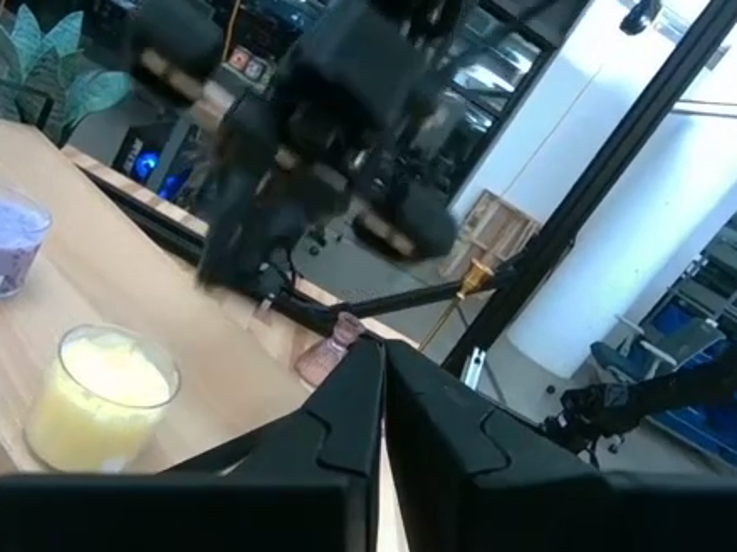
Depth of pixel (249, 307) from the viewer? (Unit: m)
0.77
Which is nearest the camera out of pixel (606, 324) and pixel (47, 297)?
pixel (47, 297)
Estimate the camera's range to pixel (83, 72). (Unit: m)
0.57
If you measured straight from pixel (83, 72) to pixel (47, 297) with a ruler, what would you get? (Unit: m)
0.39
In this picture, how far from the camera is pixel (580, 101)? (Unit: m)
4.23
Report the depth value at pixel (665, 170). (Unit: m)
3.73
